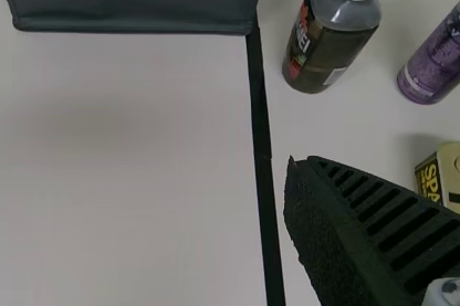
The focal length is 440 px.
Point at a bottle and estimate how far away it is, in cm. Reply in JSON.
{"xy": [330, 27], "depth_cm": 40.2}
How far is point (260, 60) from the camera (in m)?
0.530
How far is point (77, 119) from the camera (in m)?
0.491
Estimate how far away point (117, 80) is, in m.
0.514
